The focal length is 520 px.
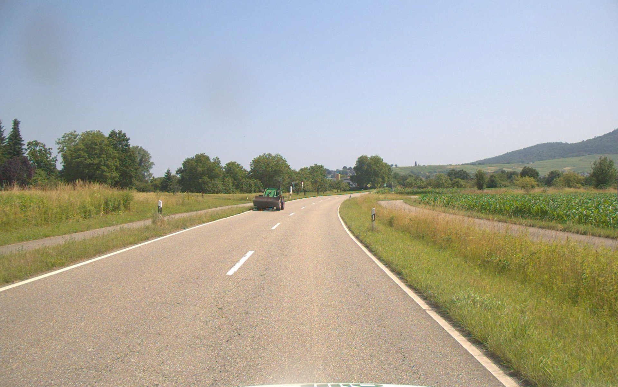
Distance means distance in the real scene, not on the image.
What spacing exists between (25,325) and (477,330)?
16.6ft

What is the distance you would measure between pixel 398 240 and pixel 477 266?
4971mm

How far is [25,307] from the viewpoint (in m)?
6.71

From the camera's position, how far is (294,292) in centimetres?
814

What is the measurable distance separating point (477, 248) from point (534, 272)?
2879 mm

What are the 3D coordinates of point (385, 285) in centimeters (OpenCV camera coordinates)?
(125, 158, 909)

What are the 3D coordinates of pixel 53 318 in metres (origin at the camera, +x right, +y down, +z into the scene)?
(-3.07, 1.44, 6.13)

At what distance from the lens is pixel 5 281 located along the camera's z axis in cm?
809

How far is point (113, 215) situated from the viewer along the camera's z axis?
28.0 m

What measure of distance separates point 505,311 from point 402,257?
5052 mm

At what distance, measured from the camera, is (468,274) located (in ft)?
31.2

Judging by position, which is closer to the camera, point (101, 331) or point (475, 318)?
point (101, 331)

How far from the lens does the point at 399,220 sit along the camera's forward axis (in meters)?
21.8

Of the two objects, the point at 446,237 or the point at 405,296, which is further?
the point at 446,237

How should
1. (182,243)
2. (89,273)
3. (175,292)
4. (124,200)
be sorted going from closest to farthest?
(175,292) → (89,273) → (182,243) → (124,200)

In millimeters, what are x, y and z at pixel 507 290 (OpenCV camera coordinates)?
(2975, 1471, 8012)

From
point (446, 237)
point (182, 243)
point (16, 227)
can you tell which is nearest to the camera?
point (446, 237)

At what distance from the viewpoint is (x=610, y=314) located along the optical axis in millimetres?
6347

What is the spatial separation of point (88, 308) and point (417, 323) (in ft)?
13.7

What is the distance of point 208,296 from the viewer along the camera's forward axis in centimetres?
774

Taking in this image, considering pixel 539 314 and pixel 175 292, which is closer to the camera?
pixel 539 314

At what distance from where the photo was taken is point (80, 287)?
8.06m

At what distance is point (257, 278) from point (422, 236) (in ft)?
27.3
